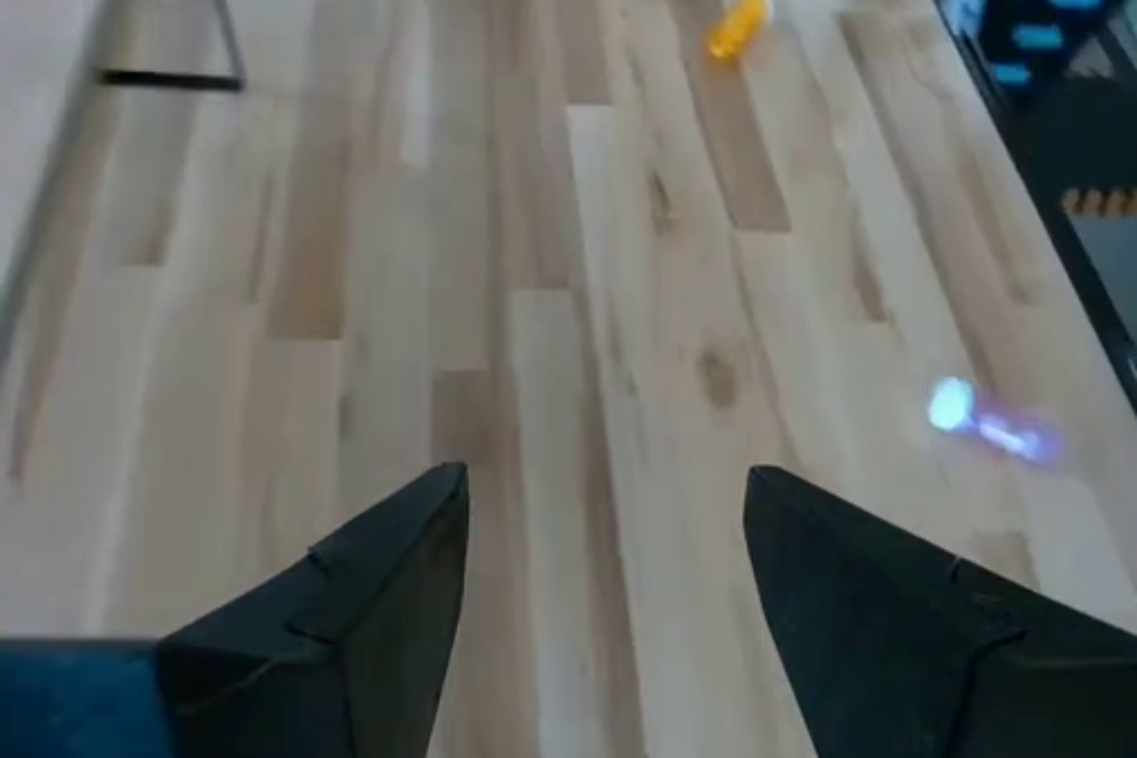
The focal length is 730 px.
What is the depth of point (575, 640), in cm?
31.7
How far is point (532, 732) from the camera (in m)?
0.298
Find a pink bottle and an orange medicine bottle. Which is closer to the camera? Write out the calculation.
Pink bottle: at (969, 413), depth ≈ 38.7 cm
Orange medicine bottle: at (752, 10), depth ≈ 50.4 cm
Comparison: 38.7 < 50.4
Closer: pink bottle
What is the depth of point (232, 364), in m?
0.355
